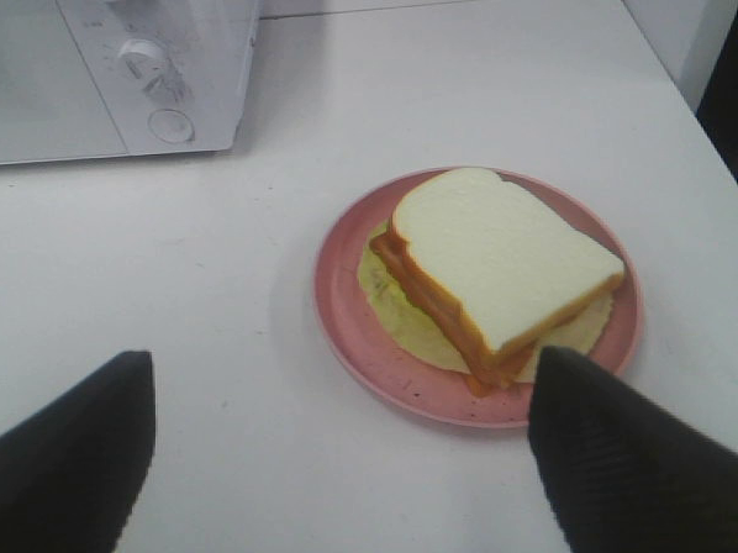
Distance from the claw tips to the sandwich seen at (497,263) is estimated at 277 mm.
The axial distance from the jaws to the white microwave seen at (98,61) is 389 mm.
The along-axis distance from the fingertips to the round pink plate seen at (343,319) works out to 278 mm.
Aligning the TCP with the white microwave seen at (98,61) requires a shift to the left.
